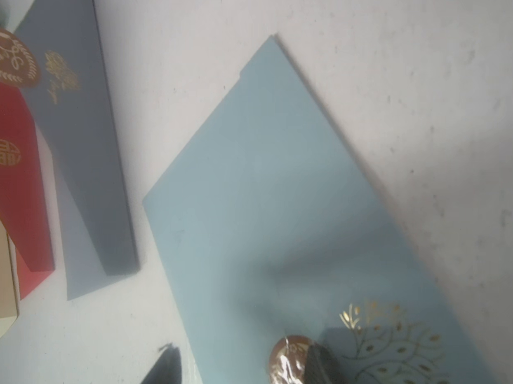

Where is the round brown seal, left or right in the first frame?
left
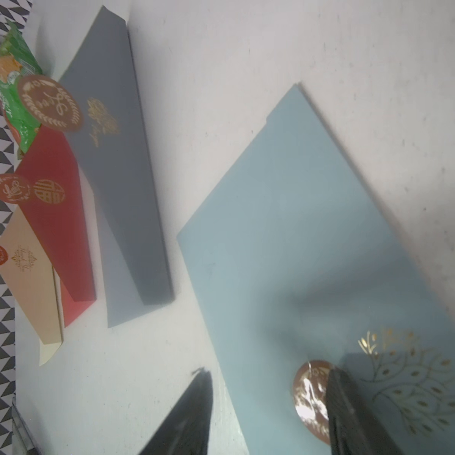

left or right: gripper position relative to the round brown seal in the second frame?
right
